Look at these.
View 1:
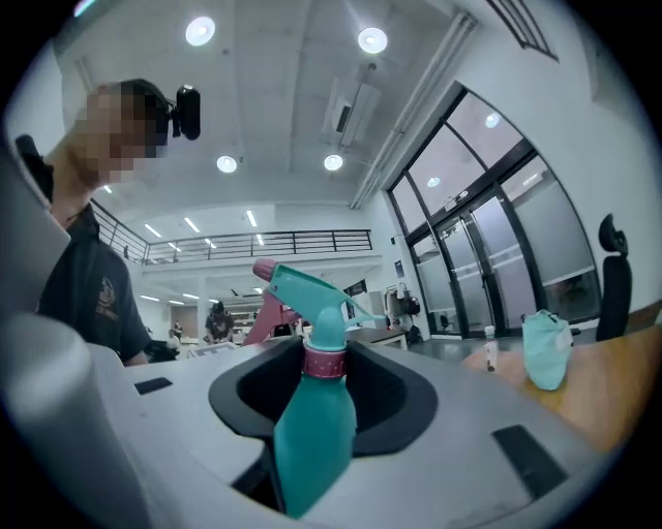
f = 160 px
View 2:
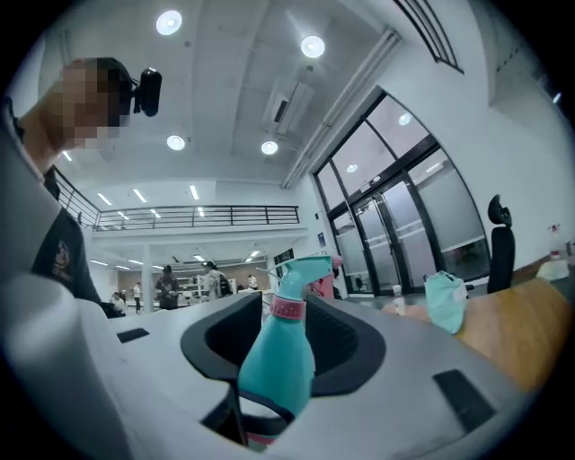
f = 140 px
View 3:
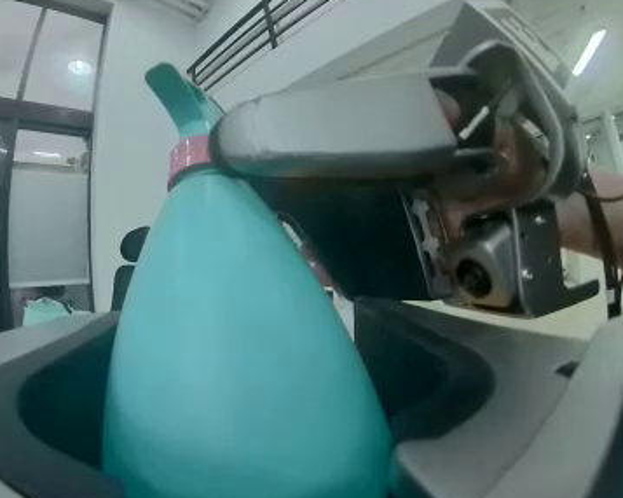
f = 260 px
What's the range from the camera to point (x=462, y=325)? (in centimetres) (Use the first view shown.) 233cm.
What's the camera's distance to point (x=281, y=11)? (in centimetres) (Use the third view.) Point (x=281, y=11) sits about 198cm away.
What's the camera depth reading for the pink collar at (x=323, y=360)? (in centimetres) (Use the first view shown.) The pink collar at (x=323, y=360) sits about 9cm away.
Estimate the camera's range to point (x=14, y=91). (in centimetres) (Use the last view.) Estimated at 122cm.
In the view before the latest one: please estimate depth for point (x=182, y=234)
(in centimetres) Approximately 326cm.
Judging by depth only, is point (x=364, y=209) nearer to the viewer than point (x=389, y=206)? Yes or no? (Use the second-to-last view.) No
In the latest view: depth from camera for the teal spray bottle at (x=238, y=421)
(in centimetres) The depth is 6cm.
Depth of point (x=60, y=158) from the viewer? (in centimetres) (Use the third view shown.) Maybe 173cm.
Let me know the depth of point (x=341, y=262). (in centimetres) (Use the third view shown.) It's roughly 14cm from the lens.
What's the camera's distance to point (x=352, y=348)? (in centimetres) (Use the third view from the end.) 9cm or so.
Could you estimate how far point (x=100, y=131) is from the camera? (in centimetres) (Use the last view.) Around 184cm.
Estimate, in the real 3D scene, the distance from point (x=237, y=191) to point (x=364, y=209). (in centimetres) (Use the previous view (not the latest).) 372cm
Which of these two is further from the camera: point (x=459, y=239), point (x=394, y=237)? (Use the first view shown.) Point (x=394, y=237) is deeper.
